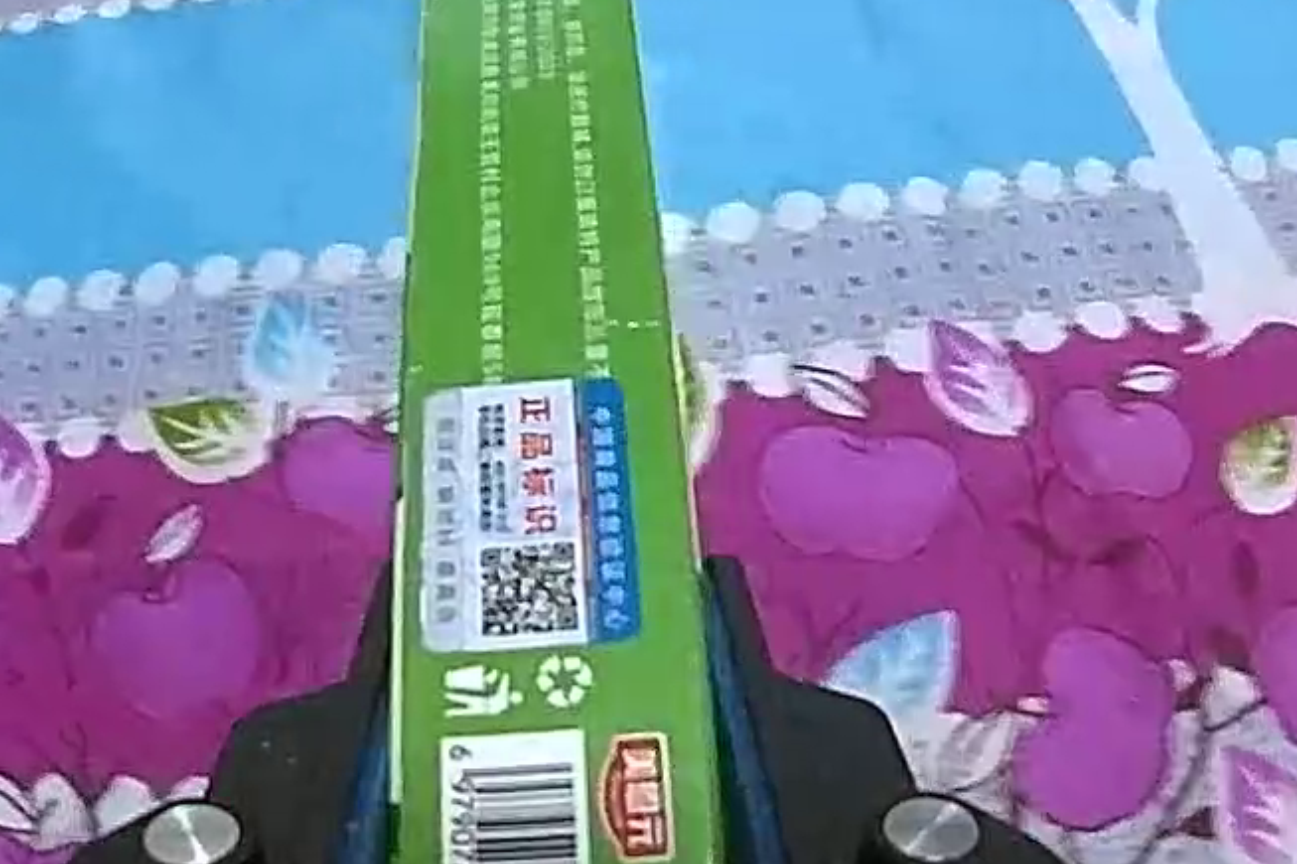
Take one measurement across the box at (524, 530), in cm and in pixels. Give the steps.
Actual span ~ 2.4 cm
Edge pixels: (400, 540), (692, 518)
Span in the image = sqrt((692 - 400)**2 + (540 - 518)**2) = 293 px
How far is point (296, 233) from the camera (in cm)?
16.7
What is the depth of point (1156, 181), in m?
0.158
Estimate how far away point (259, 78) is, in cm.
18.8
